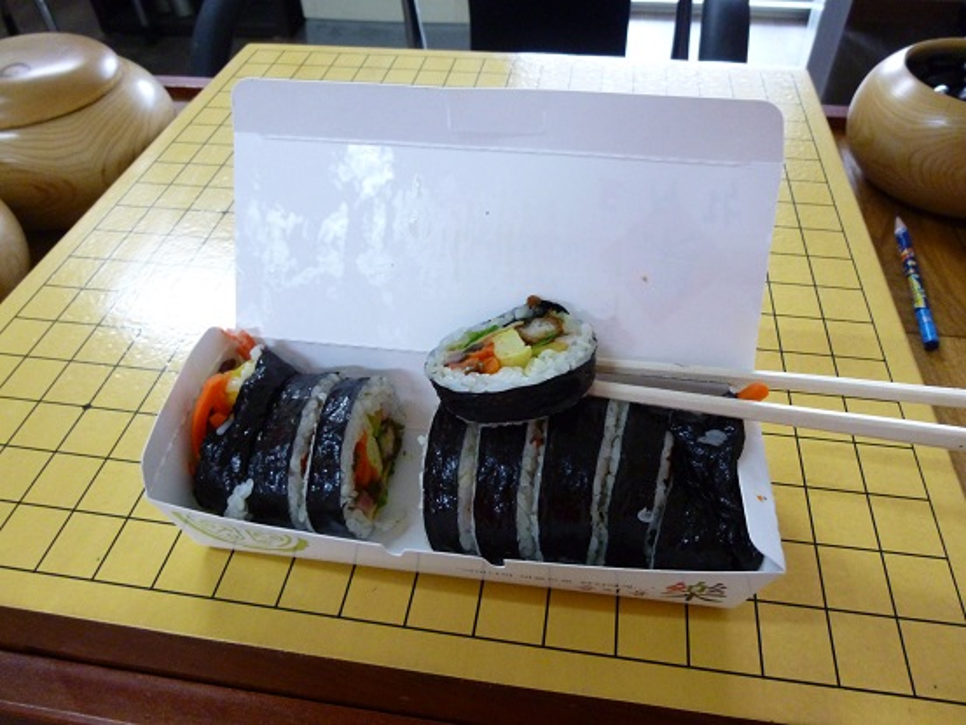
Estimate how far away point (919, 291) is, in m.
0.405
